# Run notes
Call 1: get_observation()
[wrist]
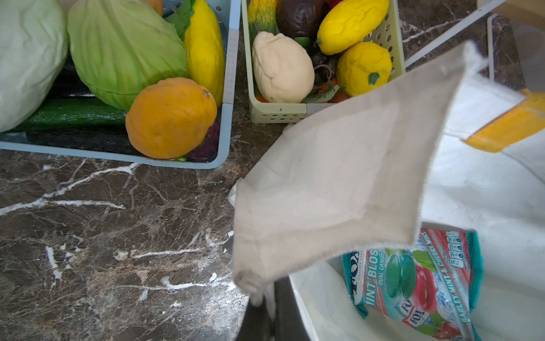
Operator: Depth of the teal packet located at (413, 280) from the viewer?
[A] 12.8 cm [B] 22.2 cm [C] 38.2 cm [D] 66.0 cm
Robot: [B]
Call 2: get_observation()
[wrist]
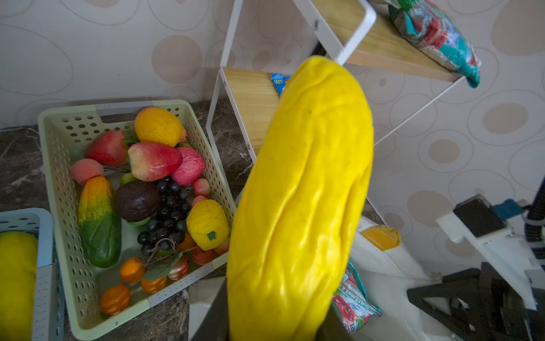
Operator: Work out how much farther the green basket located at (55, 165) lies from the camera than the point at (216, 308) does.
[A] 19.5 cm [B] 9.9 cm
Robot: [A]
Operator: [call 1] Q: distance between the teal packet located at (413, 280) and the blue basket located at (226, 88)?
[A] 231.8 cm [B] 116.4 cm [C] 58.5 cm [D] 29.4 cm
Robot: [D]
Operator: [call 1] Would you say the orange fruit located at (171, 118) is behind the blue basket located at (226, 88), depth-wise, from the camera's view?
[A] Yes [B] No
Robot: [B]
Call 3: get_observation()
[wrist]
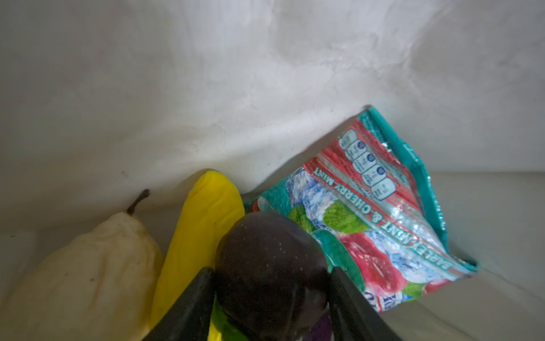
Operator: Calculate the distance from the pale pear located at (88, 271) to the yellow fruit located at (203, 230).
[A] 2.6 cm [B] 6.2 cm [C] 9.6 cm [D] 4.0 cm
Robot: [B]
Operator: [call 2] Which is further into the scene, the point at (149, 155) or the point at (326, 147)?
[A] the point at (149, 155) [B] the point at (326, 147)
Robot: [A]
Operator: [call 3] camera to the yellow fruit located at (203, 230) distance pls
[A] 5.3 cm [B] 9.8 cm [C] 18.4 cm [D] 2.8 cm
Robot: [B]
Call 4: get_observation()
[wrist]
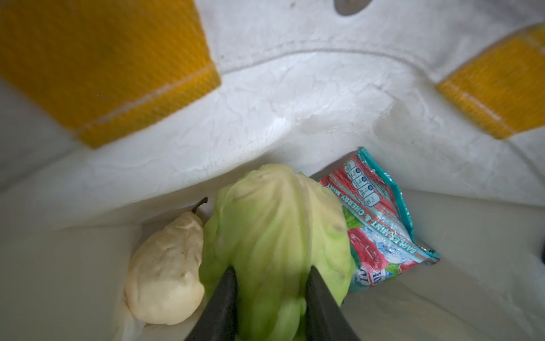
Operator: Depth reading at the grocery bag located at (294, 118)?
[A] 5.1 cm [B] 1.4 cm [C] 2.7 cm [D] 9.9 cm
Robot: [D]
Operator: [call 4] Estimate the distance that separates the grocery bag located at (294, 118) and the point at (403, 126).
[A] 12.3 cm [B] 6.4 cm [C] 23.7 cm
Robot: [B]
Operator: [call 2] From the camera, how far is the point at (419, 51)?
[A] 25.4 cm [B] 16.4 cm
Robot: [A]
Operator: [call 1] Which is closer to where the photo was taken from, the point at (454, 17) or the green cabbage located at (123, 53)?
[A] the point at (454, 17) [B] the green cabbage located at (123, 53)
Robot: [B]
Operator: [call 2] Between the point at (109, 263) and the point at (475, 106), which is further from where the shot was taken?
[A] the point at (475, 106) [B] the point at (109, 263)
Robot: [A]
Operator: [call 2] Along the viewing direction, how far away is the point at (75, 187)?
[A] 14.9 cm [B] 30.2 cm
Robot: [B]
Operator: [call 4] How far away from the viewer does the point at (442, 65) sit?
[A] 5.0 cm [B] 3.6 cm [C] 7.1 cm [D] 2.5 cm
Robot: [C]
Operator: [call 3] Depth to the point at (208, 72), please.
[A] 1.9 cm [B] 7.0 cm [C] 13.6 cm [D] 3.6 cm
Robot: [B]
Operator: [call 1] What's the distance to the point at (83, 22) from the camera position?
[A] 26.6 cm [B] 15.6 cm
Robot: [B]
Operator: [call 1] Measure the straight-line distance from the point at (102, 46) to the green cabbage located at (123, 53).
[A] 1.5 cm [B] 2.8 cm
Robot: [A]
